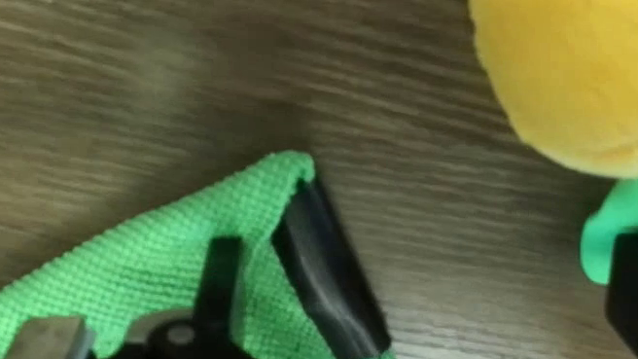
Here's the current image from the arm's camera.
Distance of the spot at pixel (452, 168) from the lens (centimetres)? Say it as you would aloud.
Seventeen centimetres.
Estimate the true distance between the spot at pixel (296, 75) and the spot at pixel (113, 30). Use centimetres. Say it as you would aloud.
Four centimetres.
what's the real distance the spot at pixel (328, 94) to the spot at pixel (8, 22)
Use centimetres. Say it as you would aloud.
Seven centimetres.
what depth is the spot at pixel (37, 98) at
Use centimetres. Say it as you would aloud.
Fifteen centimetres.
